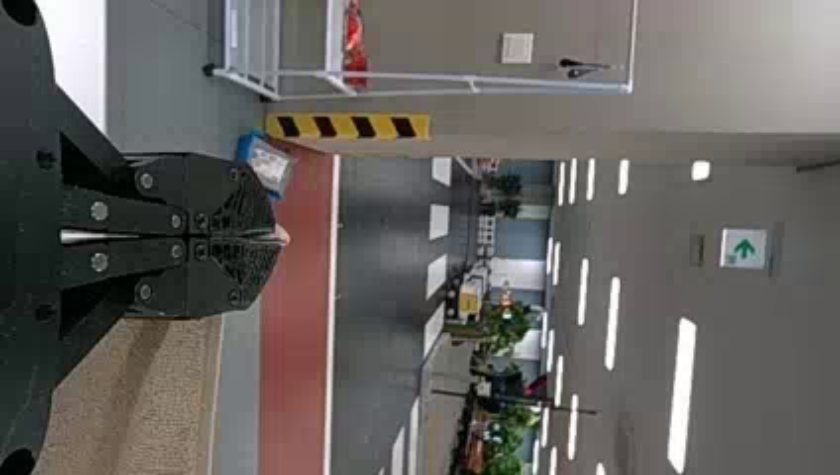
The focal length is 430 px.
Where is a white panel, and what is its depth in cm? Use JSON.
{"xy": [755, 234], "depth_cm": 245.1}
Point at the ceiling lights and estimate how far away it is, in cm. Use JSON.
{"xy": [684, 394], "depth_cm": 348.3}
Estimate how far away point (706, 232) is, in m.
3.342
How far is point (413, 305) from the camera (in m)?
5.718
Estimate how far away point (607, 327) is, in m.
6.206
